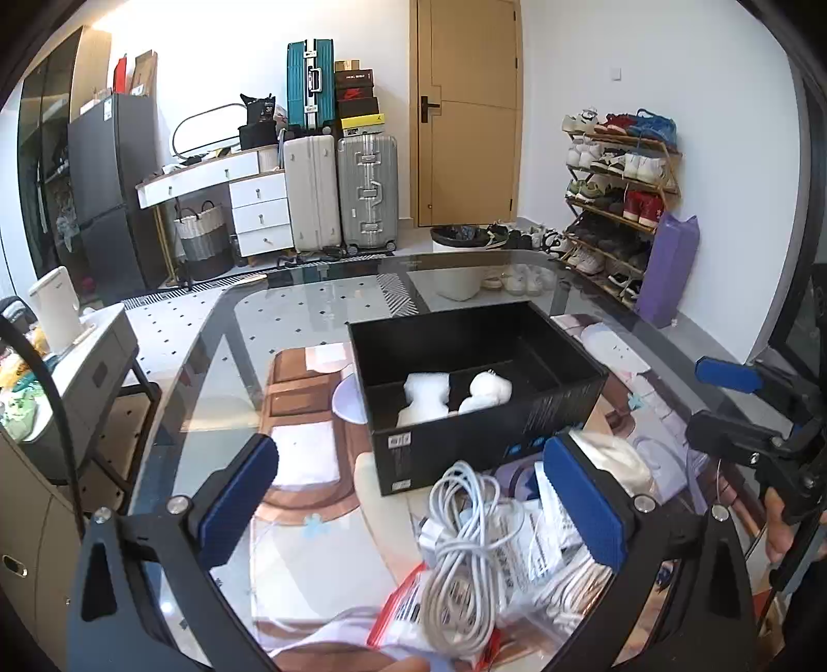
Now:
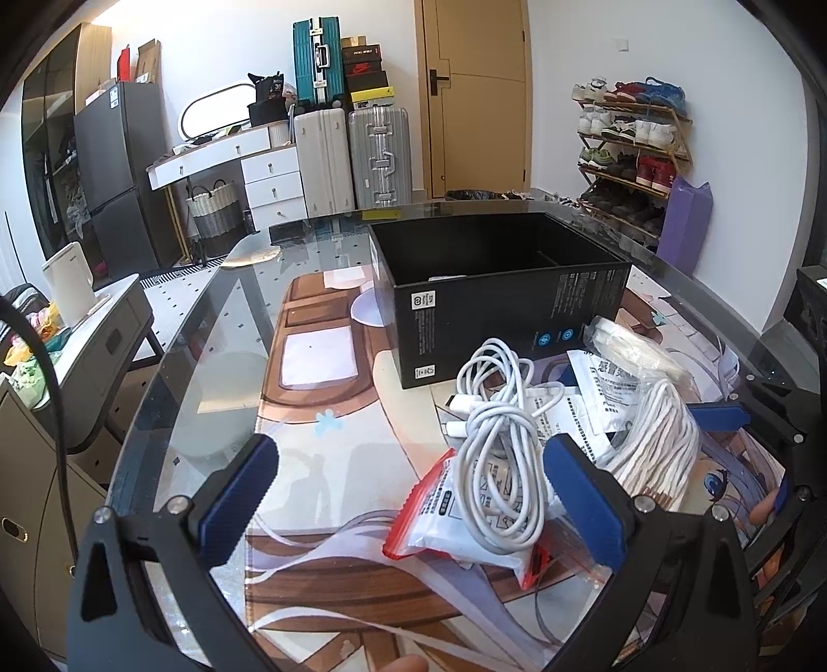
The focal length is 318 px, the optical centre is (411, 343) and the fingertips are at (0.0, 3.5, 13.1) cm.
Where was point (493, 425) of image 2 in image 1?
[455, 559]
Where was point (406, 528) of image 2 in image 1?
[383, 628]
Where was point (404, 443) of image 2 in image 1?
[383, 551]
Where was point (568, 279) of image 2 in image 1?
[542, 403]
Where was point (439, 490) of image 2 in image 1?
[410, 602]
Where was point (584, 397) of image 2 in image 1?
[545, 513]
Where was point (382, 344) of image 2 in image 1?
[362, 444]
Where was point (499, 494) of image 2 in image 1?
[458, 609]
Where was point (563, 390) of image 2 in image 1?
[526, 507]
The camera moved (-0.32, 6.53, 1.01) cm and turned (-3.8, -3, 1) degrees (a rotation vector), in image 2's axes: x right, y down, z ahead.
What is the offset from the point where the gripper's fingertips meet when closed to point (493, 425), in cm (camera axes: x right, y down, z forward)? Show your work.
Match in image 1: (455, 559)
Lens distortion: too large to triangulate
Depth ≈ 12.8 cm
Right of the camera ≈ 3.4 cm
Down from the camera ≈ 3.5 cm
From the fingertips = (right, down, depth) − fingertips = (3.4, 3.5, 12.8) − (0.0, 3.5, 13.1) = (3.4, 0.0, -0.3) cm
Would closing now pinch that exact spot? maybe
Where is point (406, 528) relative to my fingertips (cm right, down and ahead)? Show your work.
Match in image 1: (383, 628)
Lens distortion: too large to triangulate
Depth ≈ 11.4 cm
Right of the camera ≈ -0.2 cm
Down from the camera ≈ 7.5 cm
From the fingertips = (right, down, depth) − fingertips = (-0.2, 7.5, 11.4) − (0.0, 3.5, 13.1) = (-0.2, 4.0, -1.7) cm
Would closing now pinch that exact spot? no
